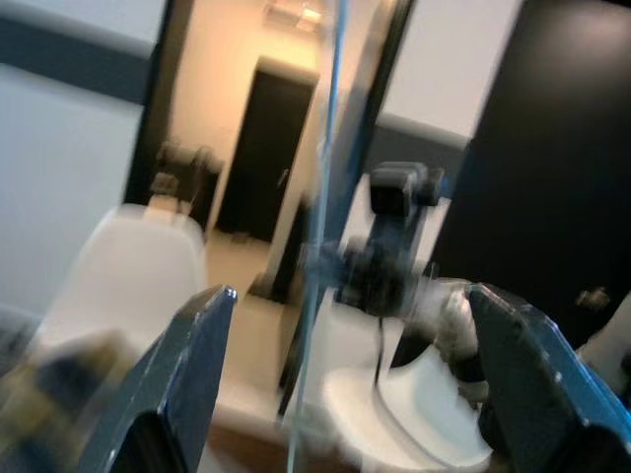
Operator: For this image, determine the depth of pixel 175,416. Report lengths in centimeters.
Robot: 7.1 cm, roughly.
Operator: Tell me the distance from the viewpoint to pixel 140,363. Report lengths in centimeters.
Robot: It's 7.6 cm away.
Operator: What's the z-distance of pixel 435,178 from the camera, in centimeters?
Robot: About 39.2 cm from the camera.
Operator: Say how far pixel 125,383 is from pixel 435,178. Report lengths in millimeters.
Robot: ~362 mm
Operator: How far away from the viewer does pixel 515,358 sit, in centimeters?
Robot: Roughly 8.6 cm.
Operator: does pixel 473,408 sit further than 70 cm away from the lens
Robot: No.
